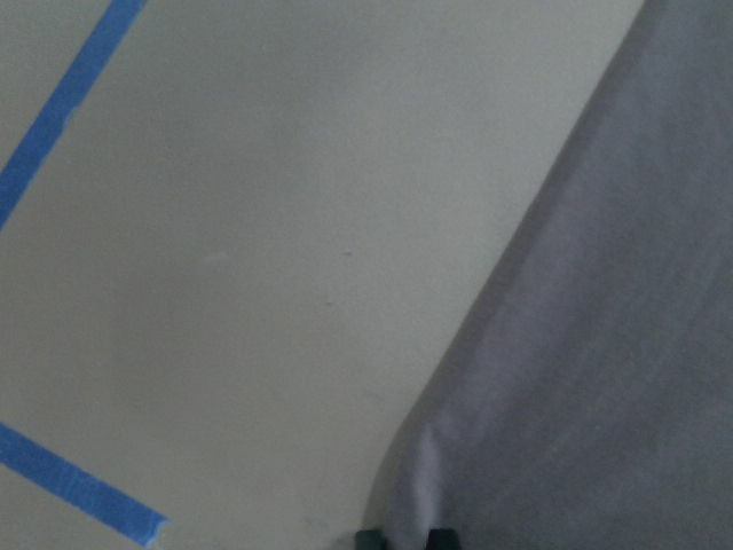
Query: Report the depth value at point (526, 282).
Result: roughly 16.2cm
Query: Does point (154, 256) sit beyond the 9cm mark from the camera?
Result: yes
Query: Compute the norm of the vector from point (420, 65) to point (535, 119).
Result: roughly 4.0cm
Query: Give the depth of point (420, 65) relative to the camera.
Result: roughly 17.1cm
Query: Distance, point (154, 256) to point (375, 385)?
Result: roughly 7.9cm
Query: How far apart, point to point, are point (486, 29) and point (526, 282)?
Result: roughly 8.3cm
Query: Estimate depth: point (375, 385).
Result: roughly 15.9cm
